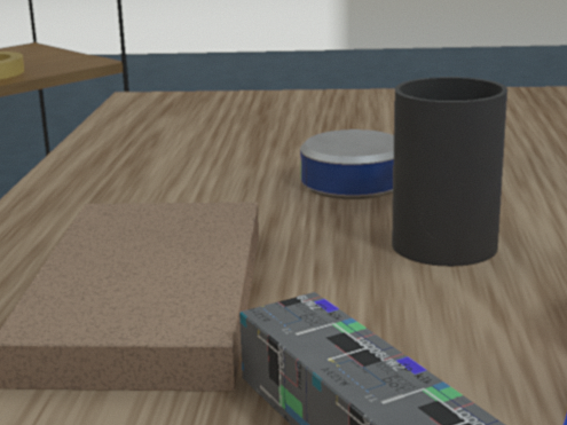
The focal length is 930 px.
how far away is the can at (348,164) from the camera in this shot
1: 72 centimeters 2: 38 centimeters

1

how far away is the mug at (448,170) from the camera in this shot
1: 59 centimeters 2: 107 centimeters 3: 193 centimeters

1

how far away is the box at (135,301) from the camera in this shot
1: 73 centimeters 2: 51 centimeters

2

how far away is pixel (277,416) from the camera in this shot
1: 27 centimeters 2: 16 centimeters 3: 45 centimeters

3

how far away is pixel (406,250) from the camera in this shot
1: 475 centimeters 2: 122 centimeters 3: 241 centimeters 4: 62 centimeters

4

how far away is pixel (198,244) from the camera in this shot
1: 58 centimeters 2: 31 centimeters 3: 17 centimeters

1

